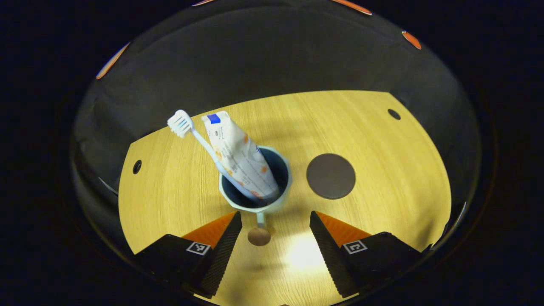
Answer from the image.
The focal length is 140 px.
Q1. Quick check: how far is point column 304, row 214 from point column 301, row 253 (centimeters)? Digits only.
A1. 9.2

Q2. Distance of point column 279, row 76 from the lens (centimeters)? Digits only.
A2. 28.0

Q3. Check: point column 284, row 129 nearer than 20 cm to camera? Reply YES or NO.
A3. NO.

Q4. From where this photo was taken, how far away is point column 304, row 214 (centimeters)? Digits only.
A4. 22.5

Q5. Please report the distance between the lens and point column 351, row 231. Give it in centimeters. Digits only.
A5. 8.3

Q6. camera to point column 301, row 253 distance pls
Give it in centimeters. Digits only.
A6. 18.6

